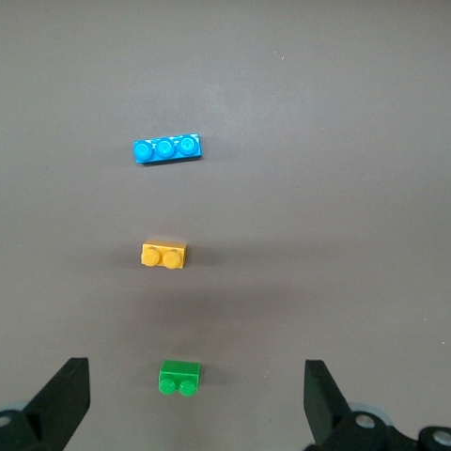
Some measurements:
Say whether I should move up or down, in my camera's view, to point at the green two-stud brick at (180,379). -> down
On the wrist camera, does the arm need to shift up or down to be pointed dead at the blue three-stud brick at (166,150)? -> up
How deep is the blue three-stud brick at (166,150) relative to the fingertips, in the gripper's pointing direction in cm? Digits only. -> 36.0
